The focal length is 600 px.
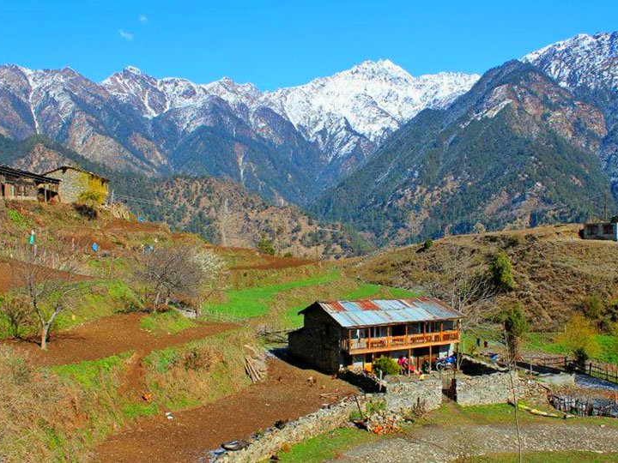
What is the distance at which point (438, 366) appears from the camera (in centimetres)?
4410

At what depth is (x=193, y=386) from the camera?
1152 inches

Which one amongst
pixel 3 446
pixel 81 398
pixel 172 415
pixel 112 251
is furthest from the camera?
pixel 112 251

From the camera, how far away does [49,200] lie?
70321 millimetres

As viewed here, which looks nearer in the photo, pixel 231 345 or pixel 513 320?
pixel 231 345

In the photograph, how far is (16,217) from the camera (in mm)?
55935

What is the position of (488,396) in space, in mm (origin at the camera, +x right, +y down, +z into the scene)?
(11554, 10622, 37905)

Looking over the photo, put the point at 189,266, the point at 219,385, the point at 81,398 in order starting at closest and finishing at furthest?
1. the point at 81,398
2. the point at 219,385
3. the point at 189,266

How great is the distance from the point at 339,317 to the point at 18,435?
24.6 metres

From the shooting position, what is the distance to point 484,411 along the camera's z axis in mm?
36079

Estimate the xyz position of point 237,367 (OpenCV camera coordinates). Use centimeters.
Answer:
(-397, 758, 3376)

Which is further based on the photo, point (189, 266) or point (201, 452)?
point (189, 266)

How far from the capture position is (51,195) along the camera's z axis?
71975 millimetres

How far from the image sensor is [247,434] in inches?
1023

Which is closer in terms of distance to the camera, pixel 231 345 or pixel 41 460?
pixel 41 460

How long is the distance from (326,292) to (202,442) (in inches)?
1644

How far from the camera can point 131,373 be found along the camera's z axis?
2631cm

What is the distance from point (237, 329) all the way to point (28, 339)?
1302 cm

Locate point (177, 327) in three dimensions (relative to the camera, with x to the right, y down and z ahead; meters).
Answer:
(-7.53, 5.54, 34.98)

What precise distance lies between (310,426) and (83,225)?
43.5 meters

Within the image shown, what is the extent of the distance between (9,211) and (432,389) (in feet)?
137

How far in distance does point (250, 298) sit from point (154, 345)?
86.5 feet

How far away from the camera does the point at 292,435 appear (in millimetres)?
26896
